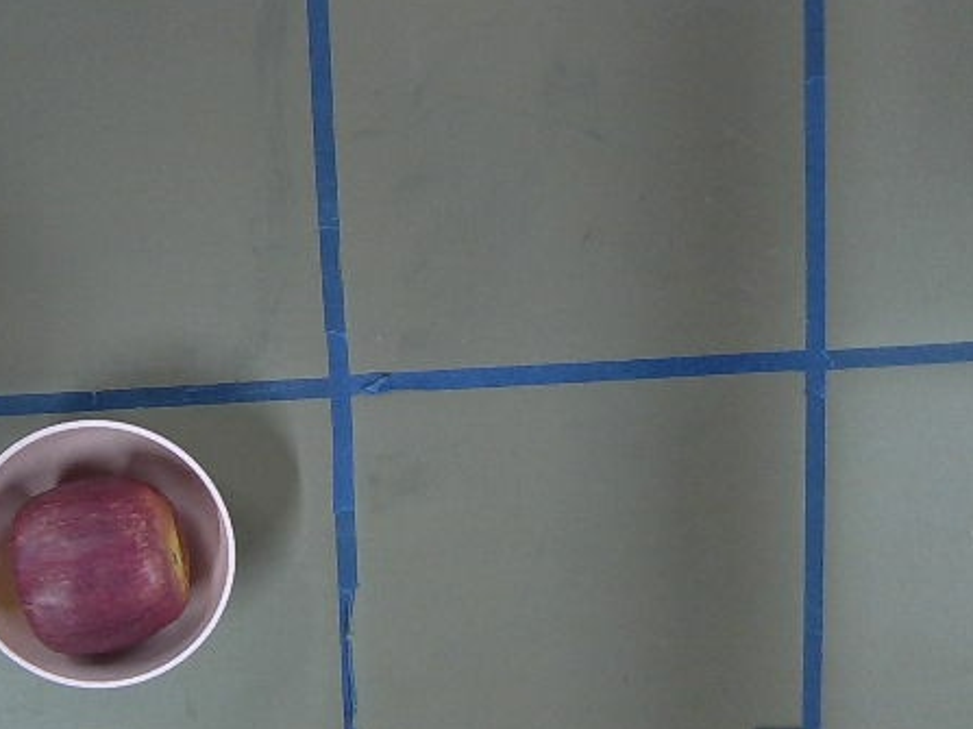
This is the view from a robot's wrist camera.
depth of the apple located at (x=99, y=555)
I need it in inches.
17.0 inches
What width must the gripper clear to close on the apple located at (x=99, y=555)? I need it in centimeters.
7.1 centimeters
